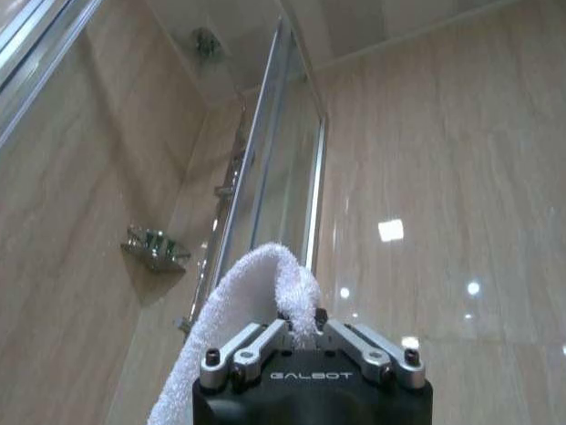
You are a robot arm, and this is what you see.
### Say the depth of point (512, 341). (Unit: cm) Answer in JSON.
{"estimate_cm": 78.6}

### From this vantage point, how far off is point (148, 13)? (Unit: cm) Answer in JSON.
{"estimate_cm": 161.2}

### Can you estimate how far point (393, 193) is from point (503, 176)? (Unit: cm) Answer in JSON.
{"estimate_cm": 35.7}

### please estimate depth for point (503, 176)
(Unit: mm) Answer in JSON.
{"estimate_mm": 986}

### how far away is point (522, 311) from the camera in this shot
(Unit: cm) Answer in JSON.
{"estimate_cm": 80.6}

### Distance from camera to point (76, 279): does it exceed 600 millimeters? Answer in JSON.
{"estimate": true}

